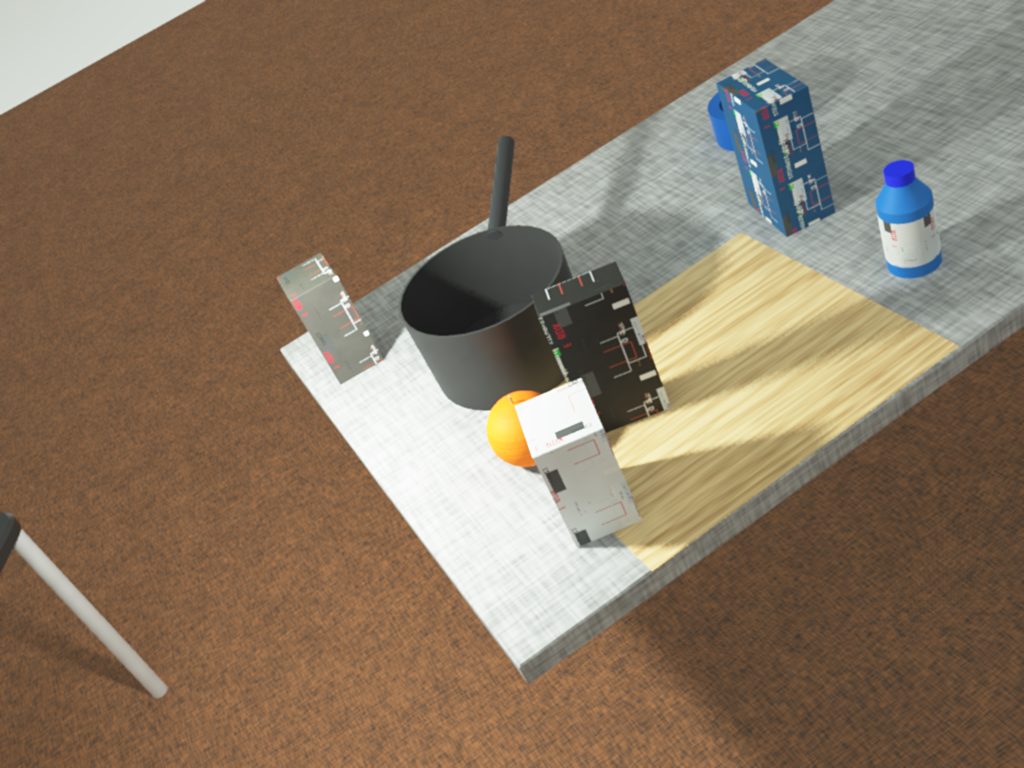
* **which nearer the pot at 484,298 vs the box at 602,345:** the box
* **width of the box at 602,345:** 0.09 metres
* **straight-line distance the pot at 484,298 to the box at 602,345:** 0.32 metres
